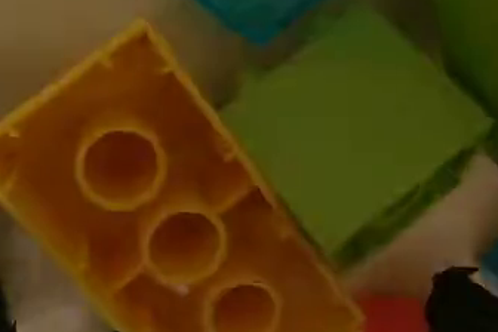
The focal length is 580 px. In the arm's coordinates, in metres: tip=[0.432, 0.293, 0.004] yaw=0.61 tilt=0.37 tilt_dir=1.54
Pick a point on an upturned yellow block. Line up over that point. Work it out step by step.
Upturned yellow block: at (154, 248)
Spot straight below the gripper: (220, 306)
Error right in the image ≈ -0.011 m
Error up in the image ≈ 0.011 m
Image right, in the arm's axes = (cos(yaw), sin(yaw)) = (cos(0.61), sin(0.61)) = (0.820, 0.573)
Image up, in the arm's axes = (-sin(yaw), cos(yaw)) = (-0.573, 0.820)
Move = error right × image right + error up × image up = -0.011 × (0.820, 0.573) + 0.011 × (-0.573, 0.820) = (-0.015, 0.003) m
Goal = tip + move = (0.432, 0.293) + (-0.015, 0.003) = (0.417, 0.296) m
Distance to move = √((-0.015)² + 0.003²) = 0.015 m
Lined up before the move (within 0.02 m)? 0.015 < 0.02, so yes
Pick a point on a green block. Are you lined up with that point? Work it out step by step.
Green block: at (362, 131)
Spot straight below the gripper: (220, 306)
Error right in the image ≈ 0.022 m
Error up in the image ≈ 0.030 m
Image right, in the arm's axes = (cos(yaw), sin(yaw)) = (cos(0.61), sin(0.61)) = (0.820, 0.573)
Image up, in the arm's axes = (-sin(yaw), cos(yaw)) = (-0.573, 0.820)
Move = error right × image right + error up × image up = 0.022 × (0.820, 0.573) + 0.030 × (-0.573, 0.820) = (0.001, 0.037) m
Goal = tip + move = (0.432, 0.293) + (0.001, 0.037) = (0.433, 0.330) m
Distance to move = √(0.001² + 0.037²) = 0.037 m
Lined up (within 0.02 m)? 0.037 ≥ 0.02, so no
